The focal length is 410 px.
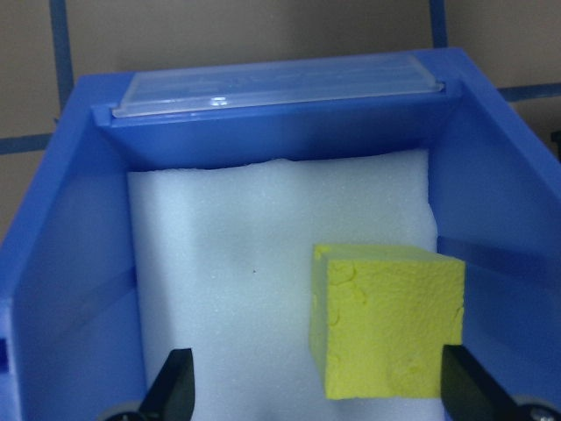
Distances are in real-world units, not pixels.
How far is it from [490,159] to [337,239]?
9.1cm

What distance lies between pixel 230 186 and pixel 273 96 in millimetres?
60

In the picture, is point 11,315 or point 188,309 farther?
point 188,309

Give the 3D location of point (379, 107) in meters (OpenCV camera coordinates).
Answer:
(0.046, -0.050, 0.196)

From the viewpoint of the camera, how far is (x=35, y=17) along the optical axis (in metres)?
0.25

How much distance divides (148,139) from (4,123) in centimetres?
11.9

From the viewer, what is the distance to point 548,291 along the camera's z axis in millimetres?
152

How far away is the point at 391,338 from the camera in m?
0.17

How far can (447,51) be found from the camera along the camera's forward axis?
0.694 feet

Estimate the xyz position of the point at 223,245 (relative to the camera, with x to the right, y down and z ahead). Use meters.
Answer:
(-0.034, 0.019, 0.229)

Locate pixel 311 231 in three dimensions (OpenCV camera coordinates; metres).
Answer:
(0.016, 0.012, 0.232)

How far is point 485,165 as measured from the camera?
18.1cm

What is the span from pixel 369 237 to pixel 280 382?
98mm

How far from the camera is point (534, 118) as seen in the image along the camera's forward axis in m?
0.27

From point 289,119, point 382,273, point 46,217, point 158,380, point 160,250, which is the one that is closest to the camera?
point 158,380

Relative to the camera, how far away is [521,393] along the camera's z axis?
0.17 meters

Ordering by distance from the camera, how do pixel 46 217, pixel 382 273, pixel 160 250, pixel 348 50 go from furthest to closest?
1. pixel 348 50
2. pixel 160 250
3. pixel 382 273
4. pixel 46 217

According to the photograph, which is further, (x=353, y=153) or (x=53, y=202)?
(x=353, y=153)

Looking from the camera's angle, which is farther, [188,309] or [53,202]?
[188,309]

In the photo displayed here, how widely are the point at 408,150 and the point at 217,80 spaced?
0.11 metres

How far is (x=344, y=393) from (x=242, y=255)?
3.60 inches

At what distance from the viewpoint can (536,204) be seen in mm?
152

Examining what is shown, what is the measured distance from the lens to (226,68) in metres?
0.21
